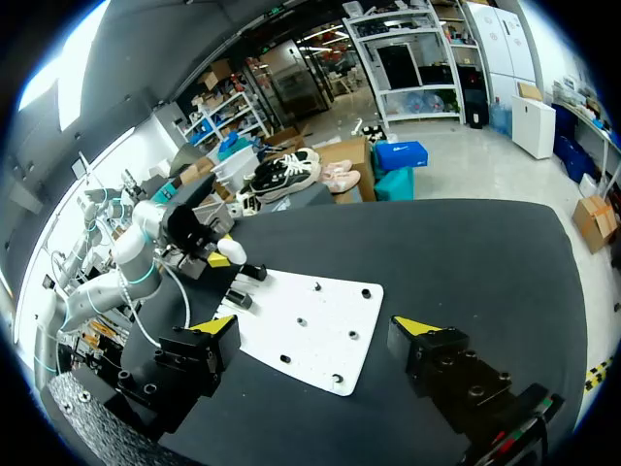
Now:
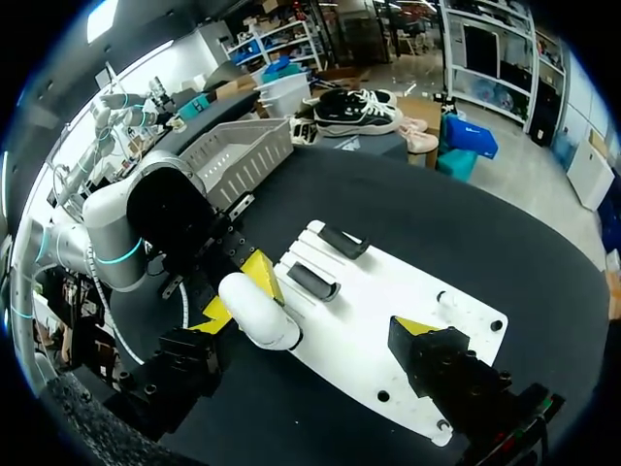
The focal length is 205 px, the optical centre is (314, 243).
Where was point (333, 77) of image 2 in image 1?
[279, 140]
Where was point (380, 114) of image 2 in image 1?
[300, 171]
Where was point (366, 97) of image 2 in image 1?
[287, 161]
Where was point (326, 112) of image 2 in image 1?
[260, 183]
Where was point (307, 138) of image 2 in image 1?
[254, 208]
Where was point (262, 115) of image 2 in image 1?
[223, 193]
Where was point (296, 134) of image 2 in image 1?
[245, 207]
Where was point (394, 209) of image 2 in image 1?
[290, 243]
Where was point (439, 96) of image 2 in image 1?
[367, 129]
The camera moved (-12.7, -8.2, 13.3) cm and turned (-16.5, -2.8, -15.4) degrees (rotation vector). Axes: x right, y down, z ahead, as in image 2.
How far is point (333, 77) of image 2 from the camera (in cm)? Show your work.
Match in image 1: (279, 140)
Lens distortion: too large to triangulate
Depth ~ 200.3 cm
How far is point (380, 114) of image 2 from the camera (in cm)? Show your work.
Match in image 1: (300, 171)
Lens distortion: too large to triangulate
Depth ~ 52.9 cm
